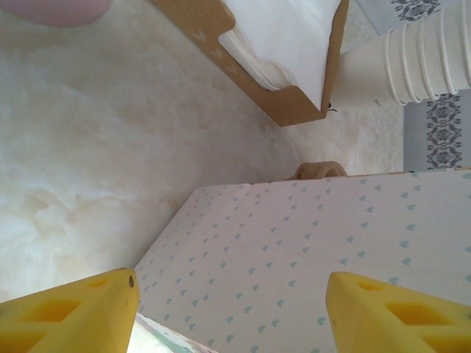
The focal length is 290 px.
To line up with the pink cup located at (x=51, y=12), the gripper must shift left.
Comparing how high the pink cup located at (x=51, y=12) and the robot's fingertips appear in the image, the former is higher.
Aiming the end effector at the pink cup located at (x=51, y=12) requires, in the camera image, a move up.
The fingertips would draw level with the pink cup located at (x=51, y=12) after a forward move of 12.7 centimeters.
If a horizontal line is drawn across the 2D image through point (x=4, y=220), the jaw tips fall below it.
